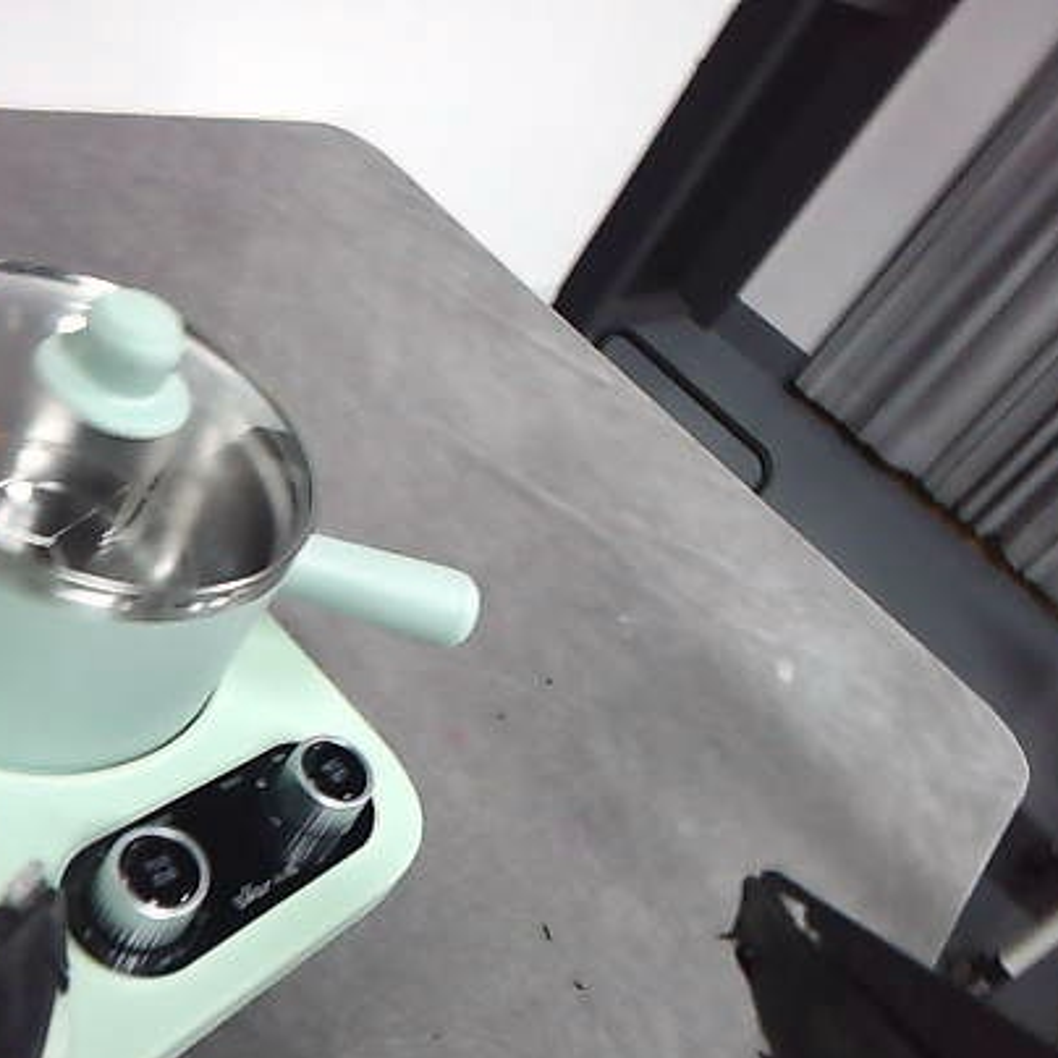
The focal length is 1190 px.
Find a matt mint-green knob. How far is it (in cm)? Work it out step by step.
Pixel: (108, 367)
Endpoints: (79, 417), (179, 317)
Size in the image = √((179 - 79)² + (417 - 317)²) = 141 px
Physical size ≈ 4.5 cm
Depth = focal length · physical size / size in the image = 1190 · 4.5 / 141 = 38.0 cm
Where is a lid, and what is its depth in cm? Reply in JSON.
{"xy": [37, 412], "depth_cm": 37.3}
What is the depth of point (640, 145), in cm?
155.5
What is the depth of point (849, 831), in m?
0.70
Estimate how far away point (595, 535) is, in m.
0.79
